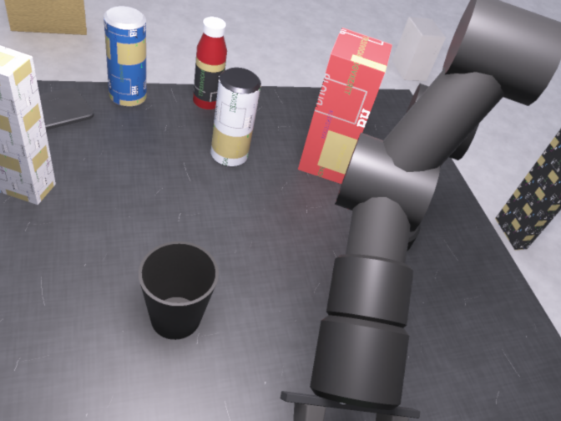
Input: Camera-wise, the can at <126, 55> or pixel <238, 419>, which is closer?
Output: pixel <238, 419>
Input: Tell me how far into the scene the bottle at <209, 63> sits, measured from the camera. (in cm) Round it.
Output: 77
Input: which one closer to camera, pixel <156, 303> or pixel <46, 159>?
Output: pixel <156, 303>
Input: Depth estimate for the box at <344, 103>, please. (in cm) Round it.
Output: 67
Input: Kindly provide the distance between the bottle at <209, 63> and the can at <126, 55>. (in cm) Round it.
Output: 11
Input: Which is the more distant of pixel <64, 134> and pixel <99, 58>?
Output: pixel <99, 58>
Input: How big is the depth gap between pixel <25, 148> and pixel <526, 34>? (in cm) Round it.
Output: 22
